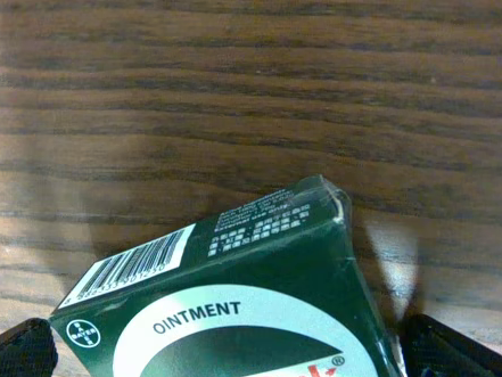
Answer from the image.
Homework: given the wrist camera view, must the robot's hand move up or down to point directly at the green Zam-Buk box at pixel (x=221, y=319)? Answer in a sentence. That's a move up.
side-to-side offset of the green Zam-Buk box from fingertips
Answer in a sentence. I'd say 0.001 m right.
